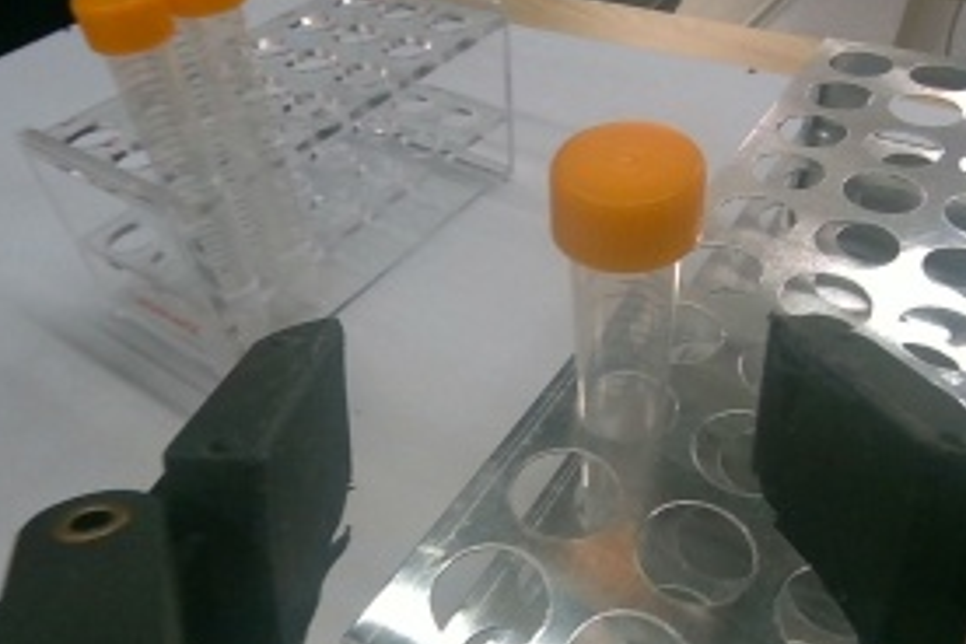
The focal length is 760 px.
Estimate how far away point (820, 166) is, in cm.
19.6
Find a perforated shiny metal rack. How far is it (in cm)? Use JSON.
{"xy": [600, 642], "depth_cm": 11.3}
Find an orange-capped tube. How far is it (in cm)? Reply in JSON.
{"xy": [631, 162], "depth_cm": 10.1}
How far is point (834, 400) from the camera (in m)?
0.084
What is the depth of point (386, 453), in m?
0.233
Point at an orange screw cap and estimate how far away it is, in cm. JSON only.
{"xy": [120, 12], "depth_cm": 17.3}
